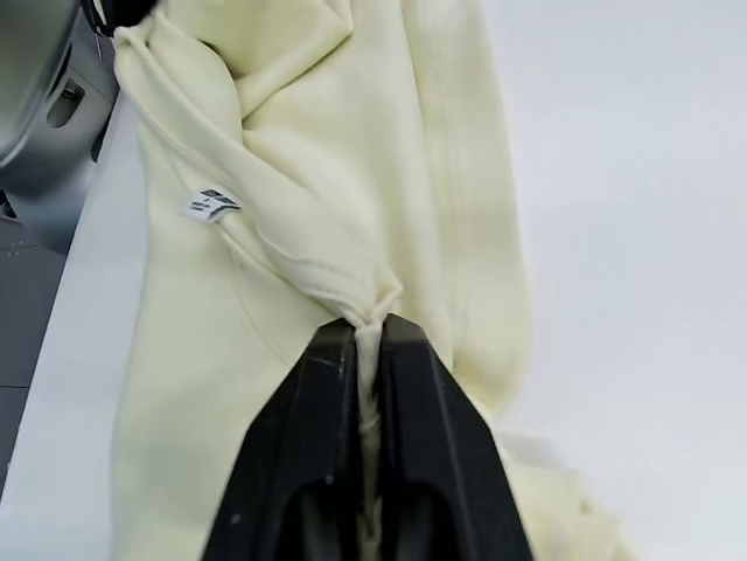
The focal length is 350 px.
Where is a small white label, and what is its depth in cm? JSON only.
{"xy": [208, 205], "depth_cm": 11.5}
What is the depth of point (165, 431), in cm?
10.5
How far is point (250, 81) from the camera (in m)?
0.13
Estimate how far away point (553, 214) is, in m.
0.11
